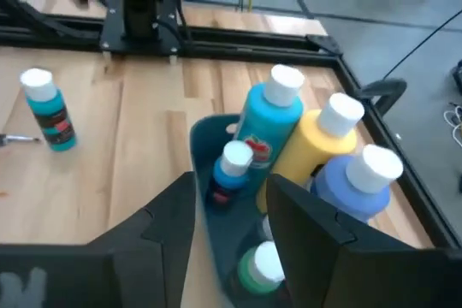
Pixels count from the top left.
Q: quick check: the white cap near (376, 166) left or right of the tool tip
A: right
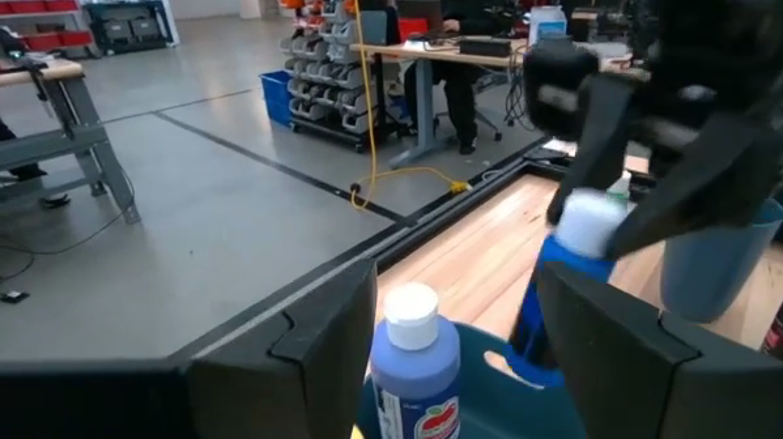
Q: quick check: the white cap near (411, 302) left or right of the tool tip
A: left
